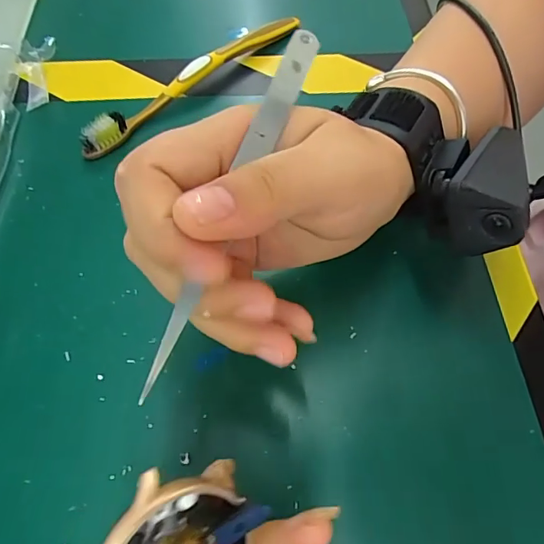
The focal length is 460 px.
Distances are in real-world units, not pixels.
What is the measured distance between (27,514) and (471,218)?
21.2 cm

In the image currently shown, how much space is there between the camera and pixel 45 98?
11.45 inches

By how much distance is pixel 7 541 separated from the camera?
0.19m

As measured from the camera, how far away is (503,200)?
174 millimetres

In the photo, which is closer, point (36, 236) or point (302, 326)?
point (302, 326)

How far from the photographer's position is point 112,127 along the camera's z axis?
272 millimetres

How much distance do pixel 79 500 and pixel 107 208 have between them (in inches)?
5.72

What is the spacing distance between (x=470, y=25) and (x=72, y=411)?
275 millimetres

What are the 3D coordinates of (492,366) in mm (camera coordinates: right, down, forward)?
(119, 51, 252)

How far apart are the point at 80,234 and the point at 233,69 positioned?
15.9 cm

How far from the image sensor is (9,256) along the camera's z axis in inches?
9.63

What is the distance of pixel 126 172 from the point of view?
0.13 meters

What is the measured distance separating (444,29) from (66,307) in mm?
251

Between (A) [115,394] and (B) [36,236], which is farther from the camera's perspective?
(B) [36,236]

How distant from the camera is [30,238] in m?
0.25

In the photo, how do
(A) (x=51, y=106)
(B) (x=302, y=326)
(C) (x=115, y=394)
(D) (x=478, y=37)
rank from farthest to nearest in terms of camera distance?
1. (A) (x=51, y=106)
2. (D) (x=478, y=37)
3. (C) (x=115, y=394)
4. (B) (x=302, y=326)

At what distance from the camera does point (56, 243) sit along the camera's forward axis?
24.9 cm

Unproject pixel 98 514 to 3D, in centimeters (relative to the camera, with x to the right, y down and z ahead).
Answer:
(-6.9, 9.6, 19.1)

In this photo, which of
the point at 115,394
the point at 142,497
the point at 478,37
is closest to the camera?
the point at 142,497

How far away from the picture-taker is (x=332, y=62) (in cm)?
32.3

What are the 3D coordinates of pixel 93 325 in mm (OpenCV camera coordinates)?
(-87, 25, 229)

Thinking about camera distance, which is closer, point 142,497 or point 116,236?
point 142,497

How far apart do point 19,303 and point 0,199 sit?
2.72 inches
